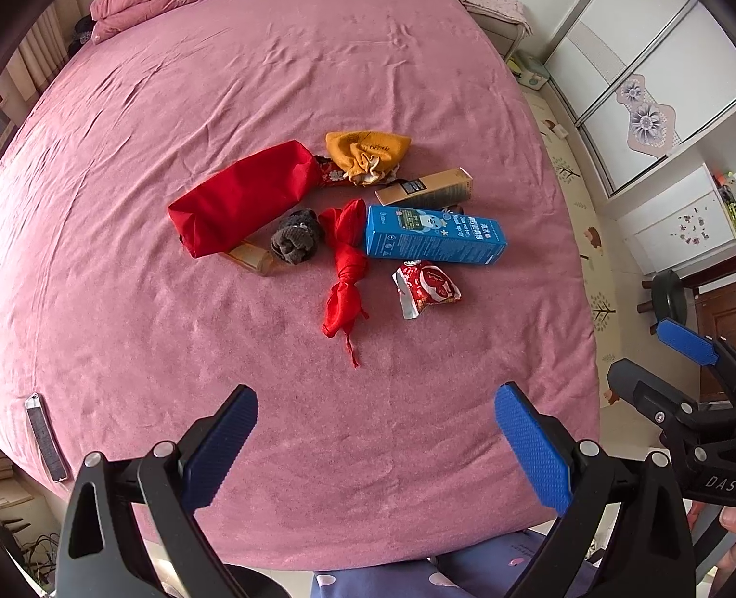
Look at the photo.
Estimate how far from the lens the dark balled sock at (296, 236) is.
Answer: 12 inches
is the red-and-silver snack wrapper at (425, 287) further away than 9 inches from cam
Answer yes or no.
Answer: Yes
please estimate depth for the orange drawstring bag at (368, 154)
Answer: 14 inches
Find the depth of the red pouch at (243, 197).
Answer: 13 inches
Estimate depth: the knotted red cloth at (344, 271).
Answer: 13 inches
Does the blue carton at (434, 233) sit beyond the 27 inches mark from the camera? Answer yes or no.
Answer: No
